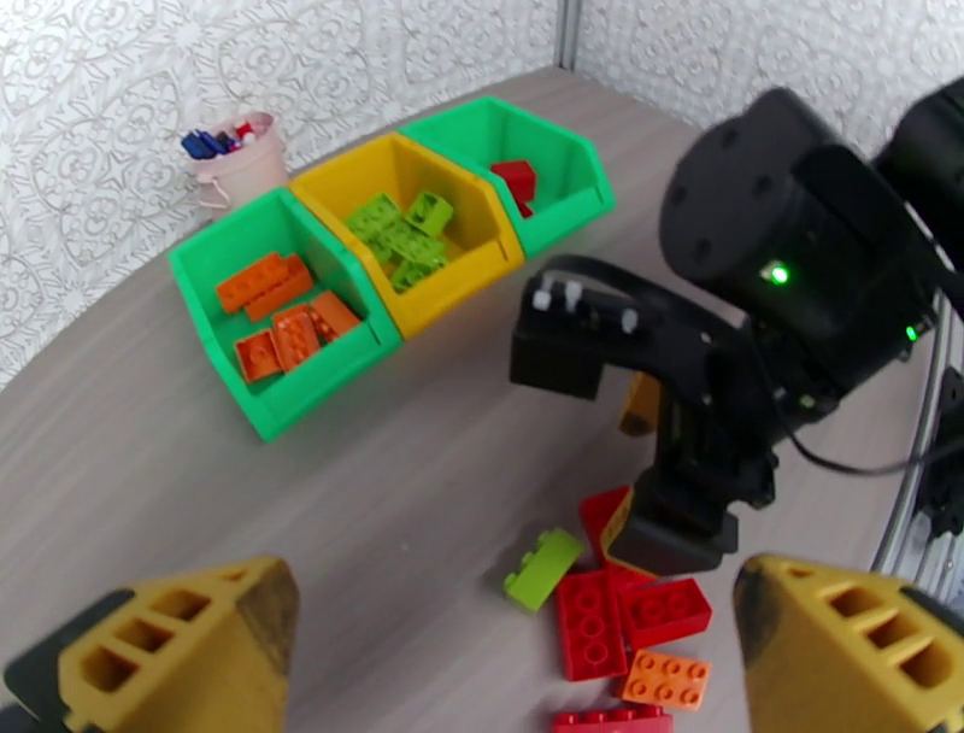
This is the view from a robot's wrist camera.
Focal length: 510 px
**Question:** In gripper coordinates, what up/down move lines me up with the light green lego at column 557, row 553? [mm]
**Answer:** The gripper should go 135 mm down.

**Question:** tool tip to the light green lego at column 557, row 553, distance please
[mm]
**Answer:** Roughly 185 mm.

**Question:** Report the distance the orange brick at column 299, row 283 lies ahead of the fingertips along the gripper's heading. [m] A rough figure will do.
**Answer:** 0.32 m more.

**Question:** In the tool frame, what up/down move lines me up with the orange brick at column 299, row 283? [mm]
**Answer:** You'd move 48 mm down.

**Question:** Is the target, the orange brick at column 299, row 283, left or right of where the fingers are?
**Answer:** That's left.

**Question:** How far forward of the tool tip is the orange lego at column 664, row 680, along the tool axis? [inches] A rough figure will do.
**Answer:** 2 in.

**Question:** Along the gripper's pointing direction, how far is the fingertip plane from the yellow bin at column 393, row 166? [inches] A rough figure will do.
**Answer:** About 17 in.

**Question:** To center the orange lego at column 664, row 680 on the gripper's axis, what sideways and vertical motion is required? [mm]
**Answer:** You'd move 87 mm right and 182 mm down.

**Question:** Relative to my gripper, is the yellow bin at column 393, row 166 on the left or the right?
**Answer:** Pretty sure it's left.

